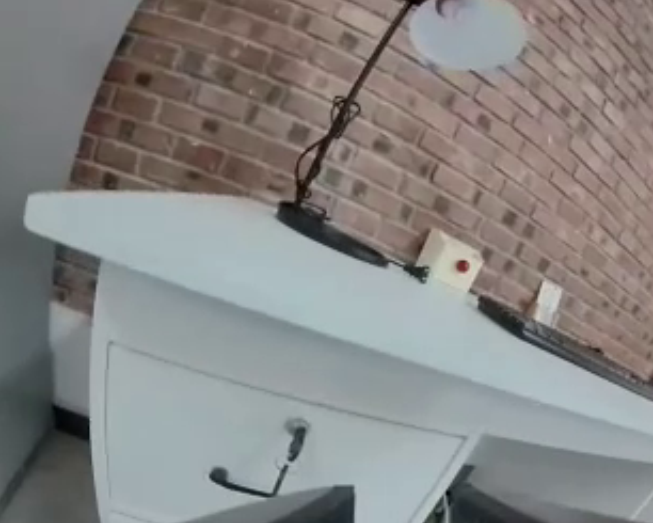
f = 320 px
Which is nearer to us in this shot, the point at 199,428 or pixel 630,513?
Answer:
the point at 199,428
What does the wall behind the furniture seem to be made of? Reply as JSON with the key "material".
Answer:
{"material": "brick"}
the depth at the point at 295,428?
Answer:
22.5cm
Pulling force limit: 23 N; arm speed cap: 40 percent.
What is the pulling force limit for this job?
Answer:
The pulling force limit is 23 N.
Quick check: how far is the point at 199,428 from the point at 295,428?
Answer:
7.4cm
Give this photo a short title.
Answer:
White desk by a brick wall
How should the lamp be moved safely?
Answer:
Lift it upright by its base and stem, keeping the loose cord from snagging.
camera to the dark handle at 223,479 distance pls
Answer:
23.0cm
